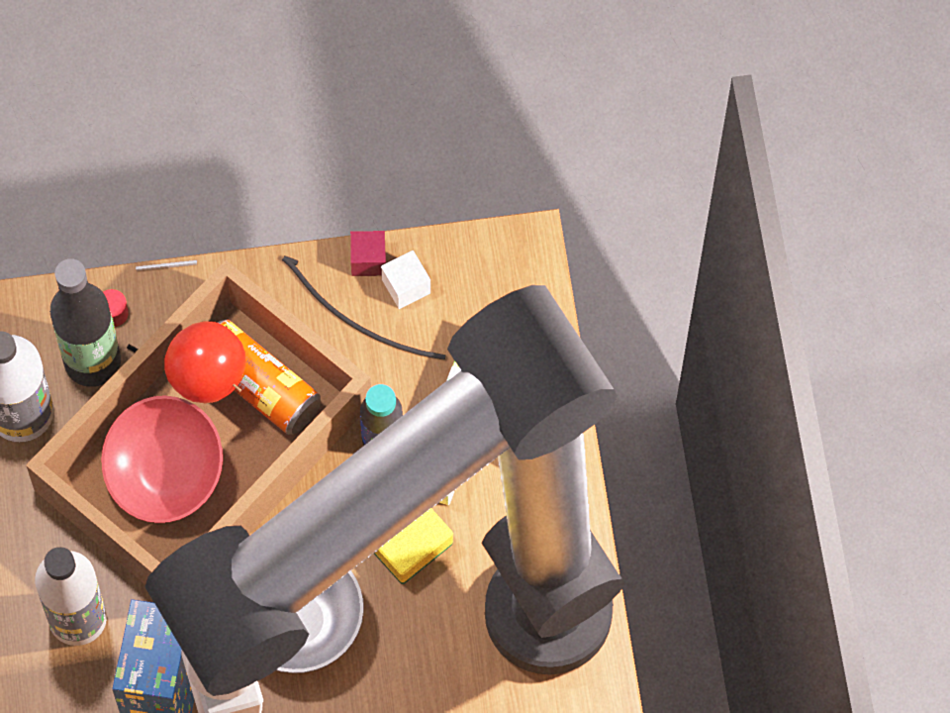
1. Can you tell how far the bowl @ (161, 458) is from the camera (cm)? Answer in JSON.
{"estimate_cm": 356}
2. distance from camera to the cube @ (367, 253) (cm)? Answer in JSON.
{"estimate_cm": 362}
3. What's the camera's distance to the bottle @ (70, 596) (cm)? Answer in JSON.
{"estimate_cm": 337}
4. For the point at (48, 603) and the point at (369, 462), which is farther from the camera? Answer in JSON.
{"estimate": "point at (48, 603)"}
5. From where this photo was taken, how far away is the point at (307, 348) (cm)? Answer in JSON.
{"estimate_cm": 356}
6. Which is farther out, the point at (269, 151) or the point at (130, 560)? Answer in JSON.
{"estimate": "point at (269, 151)"}
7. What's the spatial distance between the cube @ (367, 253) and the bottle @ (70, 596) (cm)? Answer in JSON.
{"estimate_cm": 51}
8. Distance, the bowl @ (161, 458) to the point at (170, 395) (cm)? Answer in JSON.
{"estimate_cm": 8}
